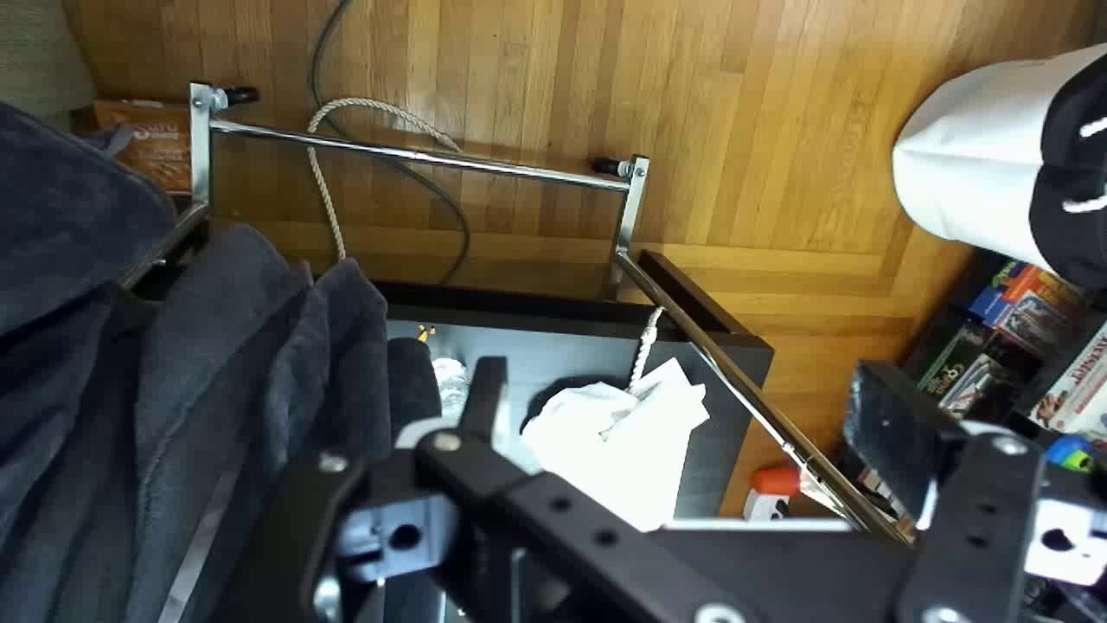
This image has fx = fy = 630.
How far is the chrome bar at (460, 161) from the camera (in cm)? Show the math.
Physical size: about 68.9 cm
Edge pixels: (210, 125), (630, 186)
Size in the image = sqrt((630 - 210)^2 + (186 - 125)^2) = 424 px
Depth = focal length * physical size / size in the image = 630 * 68.9 / 424 = 102.4 cm
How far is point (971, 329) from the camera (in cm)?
155.3
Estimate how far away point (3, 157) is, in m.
0.402
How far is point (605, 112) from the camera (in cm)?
123.0
